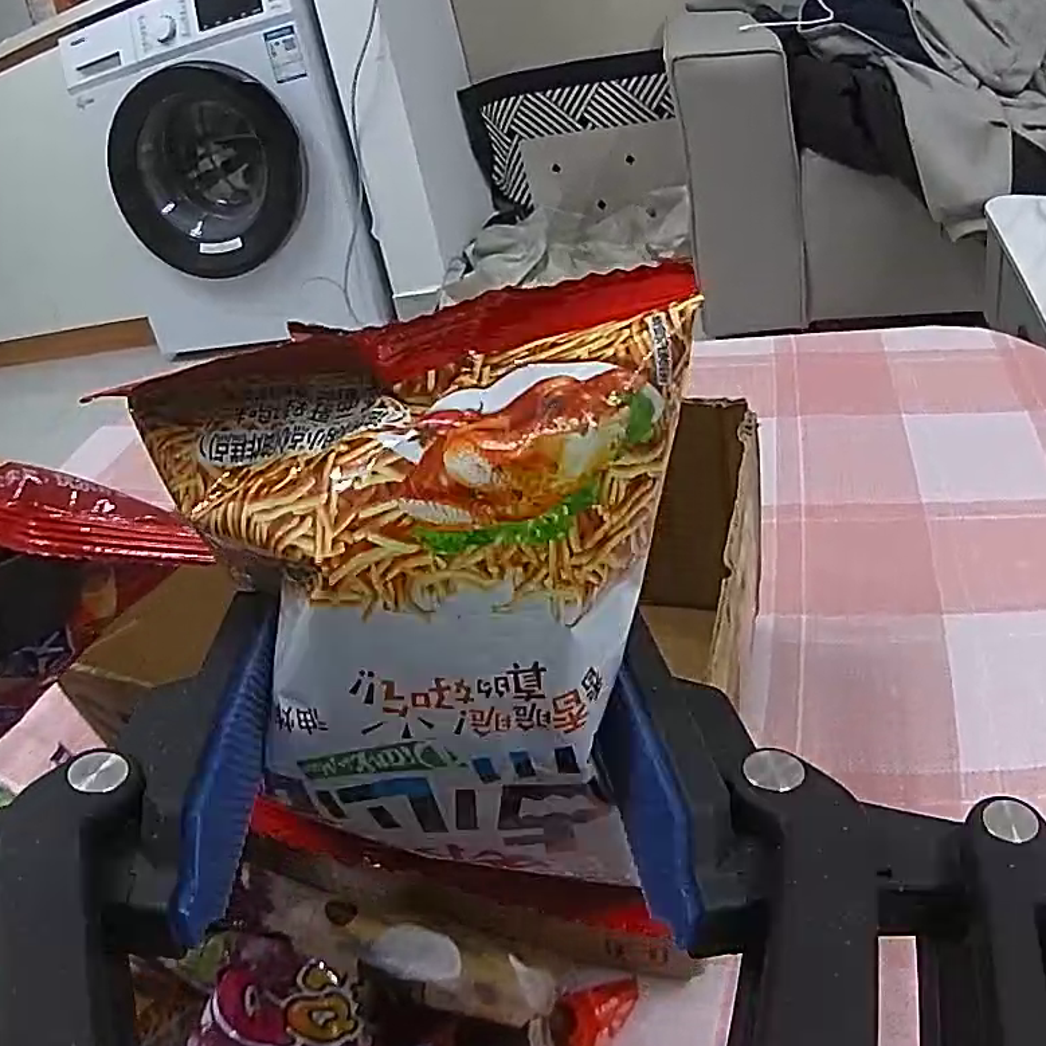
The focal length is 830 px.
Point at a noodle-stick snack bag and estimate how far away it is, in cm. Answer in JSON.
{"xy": [449, 481], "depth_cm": 8.2}
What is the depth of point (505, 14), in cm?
190.8
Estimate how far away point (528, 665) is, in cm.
8.3
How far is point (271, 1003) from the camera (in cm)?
17.2
